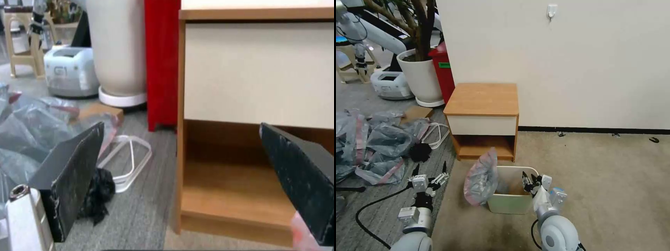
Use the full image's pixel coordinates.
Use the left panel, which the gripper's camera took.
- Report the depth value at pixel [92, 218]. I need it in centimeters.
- It's 57.0 cm away.
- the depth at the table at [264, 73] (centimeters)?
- Maybe 35.3 cm.
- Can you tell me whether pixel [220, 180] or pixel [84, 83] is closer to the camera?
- Pixel [220, 180], by the look of it.
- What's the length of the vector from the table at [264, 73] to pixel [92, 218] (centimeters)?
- They're about 54.2 cm apart.
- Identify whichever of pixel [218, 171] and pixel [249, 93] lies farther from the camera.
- I'd go with pixel [218, 171].
